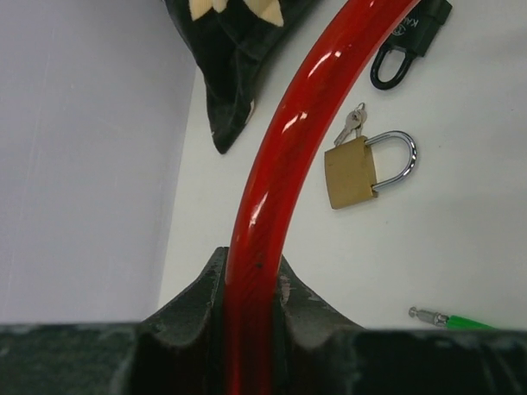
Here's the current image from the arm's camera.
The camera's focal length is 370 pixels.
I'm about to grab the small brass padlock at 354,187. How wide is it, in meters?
0.059 m

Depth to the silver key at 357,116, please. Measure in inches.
15.8 in

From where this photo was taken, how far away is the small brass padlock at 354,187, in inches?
14.9 in

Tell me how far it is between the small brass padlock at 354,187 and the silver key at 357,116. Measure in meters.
0.082 m

